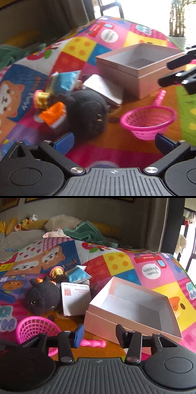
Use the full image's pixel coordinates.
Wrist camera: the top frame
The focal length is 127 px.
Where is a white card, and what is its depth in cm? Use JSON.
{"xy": [103, 89], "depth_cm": 26.0}
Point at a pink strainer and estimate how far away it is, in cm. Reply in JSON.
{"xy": [147, 123], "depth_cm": 20.6}
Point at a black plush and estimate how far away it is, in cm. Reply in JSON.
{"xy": [86, 113], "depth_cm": 17.5}
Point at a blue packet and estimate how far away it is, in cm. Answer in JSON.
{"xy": [66, 82], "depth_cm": 31.7}
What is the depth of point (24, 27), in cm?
69.5
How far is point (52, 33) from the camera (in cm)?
81.6
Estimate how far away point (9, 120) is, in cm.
30.3
